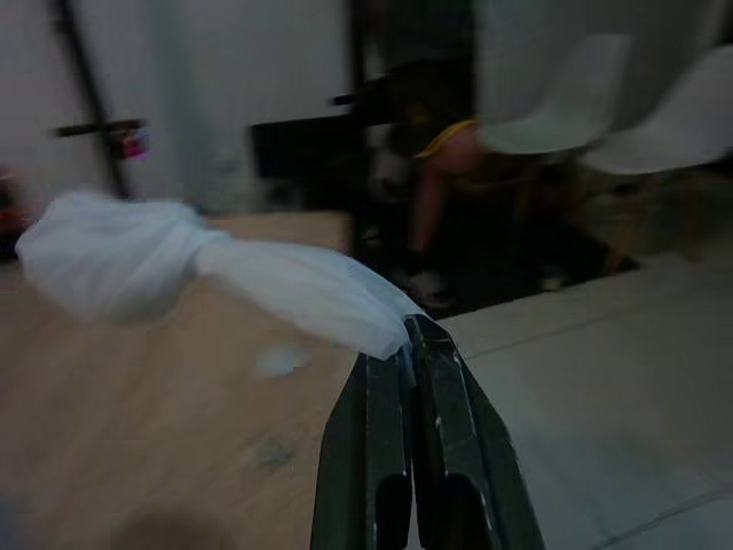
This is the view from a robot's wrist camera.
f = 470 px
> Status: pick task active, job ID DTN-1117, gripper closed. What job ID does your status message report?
DTN-1117
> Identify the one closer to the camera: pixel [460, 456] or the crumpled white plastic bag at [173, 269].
pixel [460, 456]
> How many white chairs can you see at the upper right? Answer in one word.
Two
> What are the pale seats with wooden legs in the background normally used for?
They are normally used for sitting on.
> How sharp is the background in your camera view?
Blurry and dim
